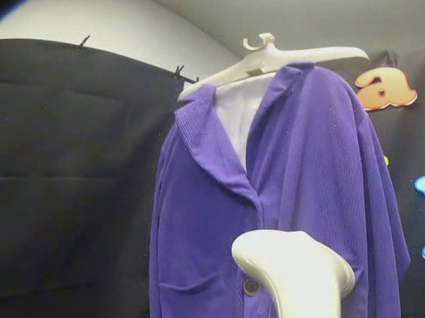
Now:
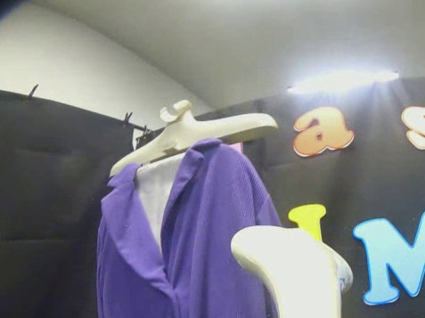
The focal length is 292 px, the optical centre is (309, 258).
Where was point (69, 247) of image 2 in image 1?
[112, 187]
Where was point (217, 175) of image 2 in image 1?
[314, 90]
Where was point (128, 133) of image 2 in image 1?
[179, 85]
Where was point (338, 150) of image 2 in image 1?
[401, 106]
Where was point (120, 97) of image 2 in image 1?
[170, 52]
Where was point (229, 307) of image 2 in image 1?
[325, 219]
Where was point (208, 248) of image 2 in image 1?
[303, 160]
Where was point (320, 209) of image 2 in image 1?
hidden
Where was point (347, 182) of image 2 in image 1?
[410, 136]
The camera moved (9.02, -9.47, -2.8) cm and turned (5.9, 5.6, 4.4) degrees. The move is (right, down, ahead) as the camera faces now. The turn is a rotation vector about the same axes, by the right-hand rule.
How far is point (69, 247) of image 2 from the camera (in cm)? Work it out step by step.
Match in image 1: (112, 187)
Lens distortion: too large to triangulate
Depth ≈ 77.2 cm
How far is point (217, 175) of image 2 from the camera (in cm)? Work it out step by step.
Match in image 1: (314, 90)
Lens distortion: too large to triangulate
Depth ≈ 40.8 cm
